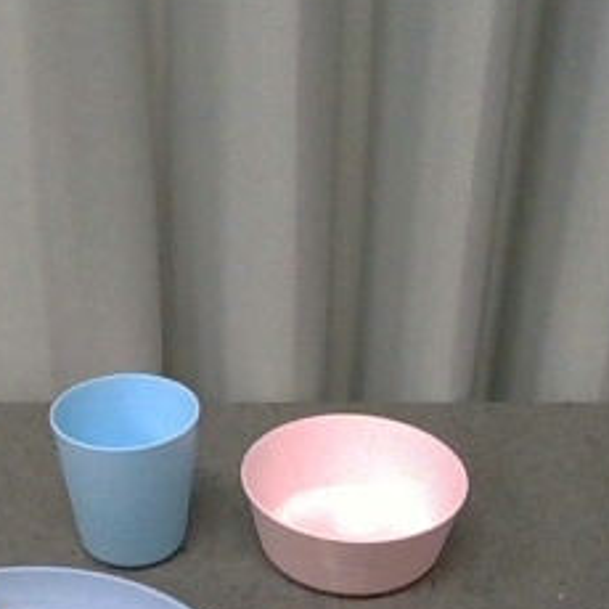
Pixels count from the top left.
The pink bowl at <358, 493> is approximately 11cm in width.
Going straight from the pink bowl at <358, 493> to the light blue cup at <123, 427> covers 14cm.
